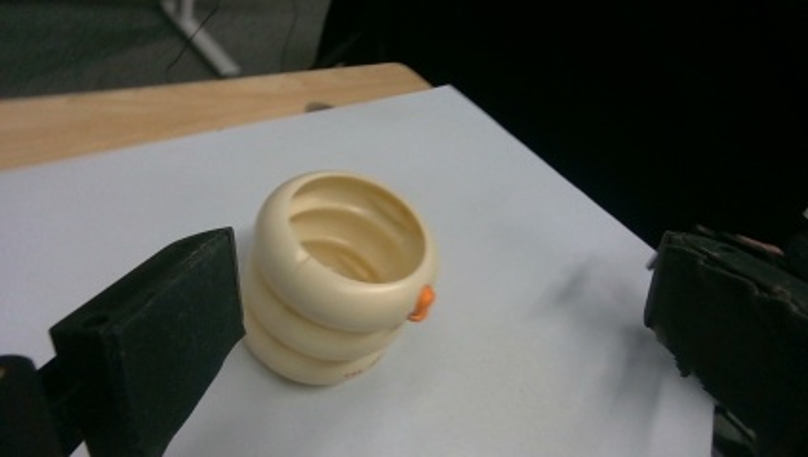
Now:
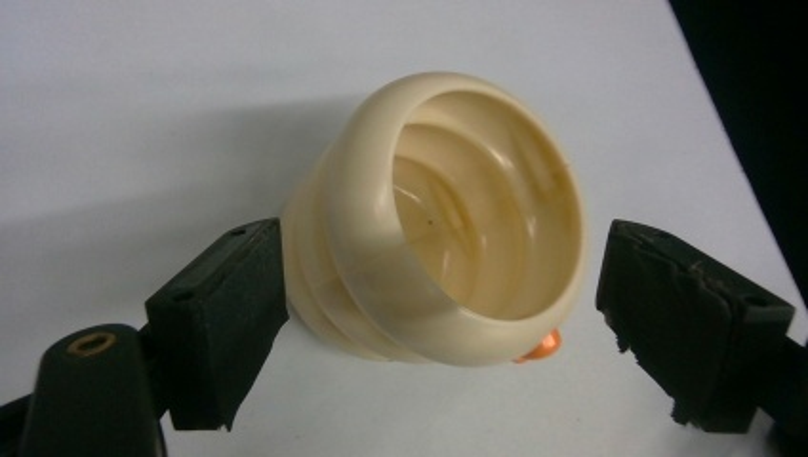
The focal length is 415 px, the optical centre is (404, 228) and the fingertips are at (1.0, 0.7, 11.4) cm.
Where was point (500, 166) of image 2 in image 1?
[365, 217]
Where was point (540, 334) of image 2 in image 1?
[417, 290]
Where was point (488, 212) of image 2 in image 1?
[379, 254]
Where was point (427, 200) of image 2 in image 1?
[340, 269]
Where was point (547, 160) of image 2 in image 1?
[393, 203]
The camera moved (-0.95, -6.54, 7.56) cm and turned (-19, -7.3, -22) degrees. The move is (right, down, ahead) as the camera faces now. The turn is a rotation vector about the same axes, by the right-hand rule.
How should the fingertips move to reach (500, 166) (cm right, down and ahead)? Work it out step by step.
Same point in image 1: (365, 217)
Lens distortion: small
Without the rotation = (365, 217) rotated by (19, 7.3, 22) degrees = (451, 72)
Disparity in y = 72 - 166 = -94 px
Pixels from centre = 72 - 228 = -156 px
Depth = (focal length * move down - pixels from centre * move ahead) / disparity = (415 * (-6.54) - (-156) * 7.56) / (-94) = (-2714.1 - (-1179.36)) / (-94) = -1534.74 / (-94) = 16.3 cm
Right of the camera = (x - centre x) * depth / focal length = (500 - 404) * 16.3 / 415 = 3.8 cm
Down from the camera = (y - centre y) * depth / focal length = (166 - 228) * 16.3 / 415 = -2.4 cm
Offset = (right, down, depth) - fingertips = (3.8, -2.4, 16.3) - (1.0, 0.7, 11.4) = (2.8, -3.1, 4.9) cm
If I closed now, would that point be between the fingertips? no
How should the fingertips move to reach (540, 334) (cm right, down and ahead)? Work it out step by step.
Same point in image 1: (417, 290)
Lens distortion: small
Without the rotation = (417, 290) rotated by (19, 7.3, 22) degrees = (472, 165)
Disparity in y = 165 - 334 = -169 px
Pixels from centre = 165 - 228 = -63 px
Depth = (focal length * move down - pixels from centre * move ahead) / disparity = (415 * (-6.54) - (-63) * 7.56) / (-169) = (-2714.1 - (-476.28)) / (-169) = -2237.82 / (-169) = 13.2 cm
Right of the camera = (x - centre x) * depth / focal length = (540 - 404) * 13.2 / 415 = 4.3 cm
Down from the camera = (y - centre y) * depth / focal length = (334 - 228) * 13.2 / 415 = 3.4 cm
Offset = (right, down, depth) - fingertips = (4.3, 3.4, 13.2) - (1.0, 0.7, 11.4) = (3.3, 2.7, 1.8) cm
If I closed now, would that point be between the fingertips? no
